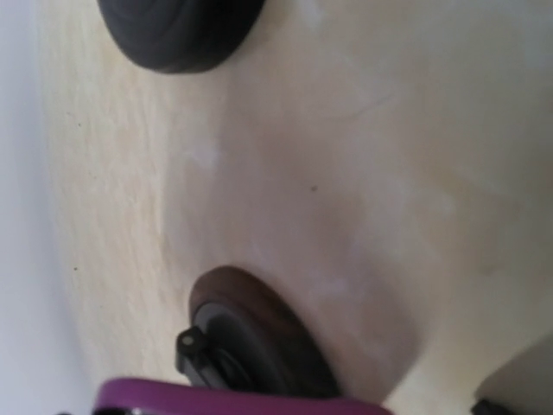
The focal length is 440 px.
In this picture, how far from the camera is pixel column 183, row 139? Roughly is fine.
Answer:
17 cm
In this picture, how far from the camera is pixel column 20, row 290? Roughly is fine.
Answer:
53 cm
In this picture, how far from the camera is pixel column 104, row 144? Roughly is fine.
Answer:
25 cm
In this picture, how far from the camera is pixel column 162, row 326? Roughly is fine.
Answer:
26 cm
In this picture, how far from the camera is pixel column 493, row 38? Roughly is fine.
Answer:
7 cm
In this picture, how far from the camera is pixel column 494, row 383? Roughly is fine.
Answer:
9 cm
